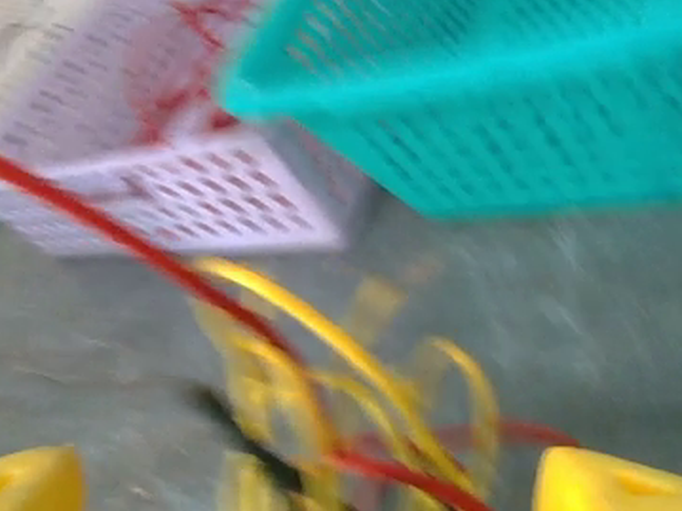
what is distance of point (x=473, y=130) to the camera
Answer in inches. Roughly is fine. 10 in, roughly.
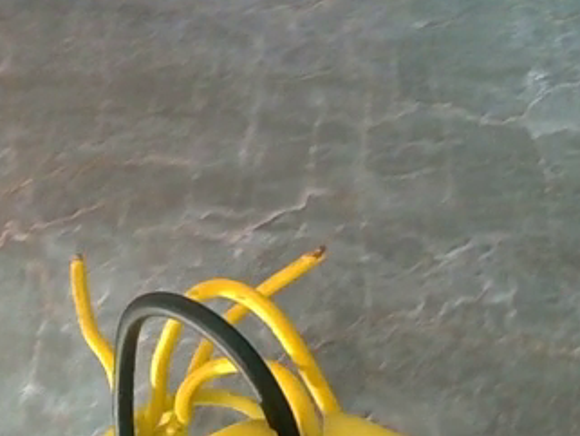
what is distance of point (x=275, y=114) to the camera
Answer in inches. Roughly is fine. 8 in, roughly.
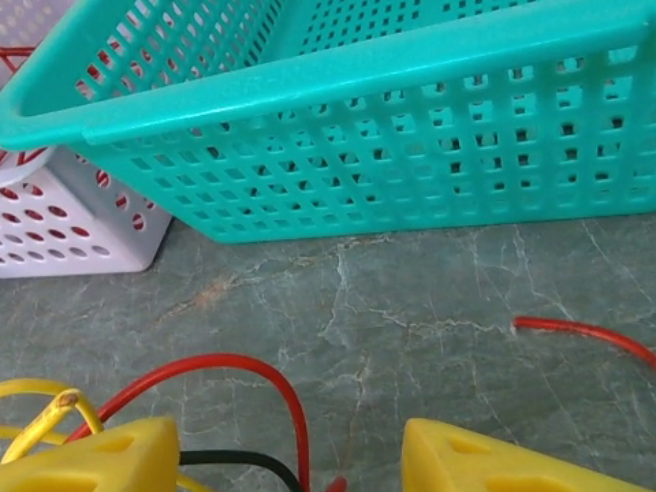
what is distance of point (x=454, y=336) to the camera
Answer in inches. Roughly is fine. 7 in, roughly.
